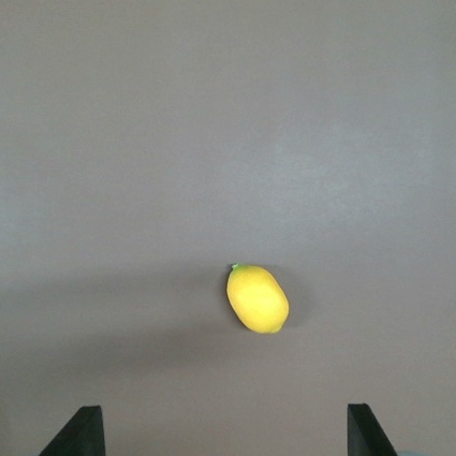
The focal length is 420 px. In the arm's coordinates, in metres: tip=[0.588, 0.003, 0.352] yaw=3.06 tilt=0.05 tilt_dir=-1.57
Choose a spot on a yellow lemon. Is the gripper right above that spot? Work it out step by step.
Yellow lemon: at (256, 297)
Going straight down, the gripper lands at: (242, 291)
Error right in the image: about 0.016 m
Error up in the image: about -0.007 m
Image right, in the arm's axes = (cos(yaw), sin(yaw)) = (cos(3.06), sin(3.06)) = (-0.997, 0.082)
Image up, in the arm's axes = (-sin(yaw), cos(yaw)) = (-0.082, -0.997)
Move = error right * image right + error up * image up = 0.016 * (-0.997, 0.082) + (-0.007) * (-0.082, -0.997) = (-0.015, 0.008) m
New position = tip + move = (0.588, 0.003) + (-0.015, 0.008) = (0.573, 0.011) m
Distance to move = sqrt((-0.015)^2 + 0.008^2) = 0.017 m
Lined up (within 0.02 m)? 0.017 < 0.02, so yes
